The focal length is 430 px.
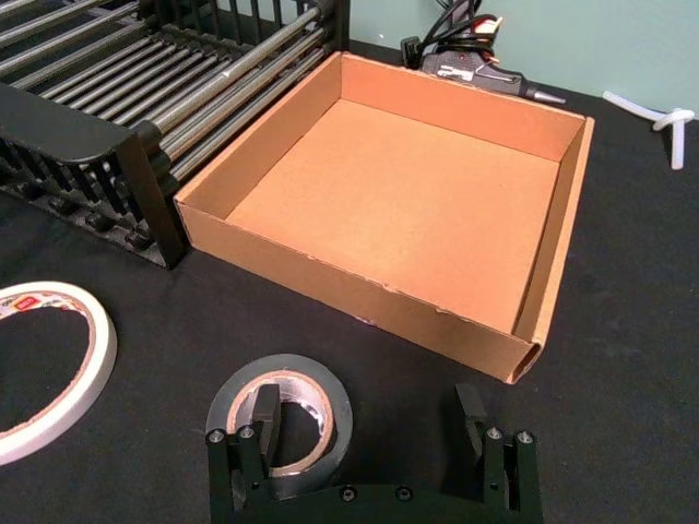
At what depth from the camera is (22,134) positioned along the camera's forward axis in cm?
18.6

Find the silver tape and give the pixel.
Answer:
[282,406]

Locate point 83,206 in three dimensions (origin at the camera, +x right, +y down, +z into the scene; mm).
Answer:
(-165, -38, 262)

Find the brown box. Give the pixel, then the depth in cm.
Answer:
[360,295], 21.6 cm

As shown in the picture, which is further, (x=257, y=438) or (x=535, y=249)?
(x=535, y=249)

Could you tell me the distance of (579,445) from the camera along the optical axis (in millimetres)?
194

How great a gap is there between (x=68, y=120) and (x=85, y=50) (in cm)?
23.0

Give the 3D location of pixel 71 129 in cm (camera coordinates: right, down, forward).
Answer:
(-12.4, -6.2, 18.9)

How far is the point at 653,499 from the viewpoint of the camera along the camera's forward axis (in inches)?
7.11

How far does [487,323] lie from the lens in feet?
0.765

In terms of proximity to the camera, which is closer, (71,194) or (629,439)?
(629,439)

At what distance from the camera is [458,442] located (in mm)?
194

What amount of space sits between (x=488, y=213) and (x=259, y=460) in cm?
21.4

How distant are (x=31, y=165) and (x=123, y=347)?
137 millimetres

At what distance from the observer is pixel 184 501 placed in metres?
0.176

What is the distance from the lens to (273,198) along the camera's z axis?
11.42 inches

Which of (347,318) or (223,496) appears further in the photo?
(347,318)

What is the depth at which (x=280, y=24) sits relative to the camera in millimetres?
358

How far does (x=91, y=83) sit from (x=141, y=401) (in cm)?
29.4
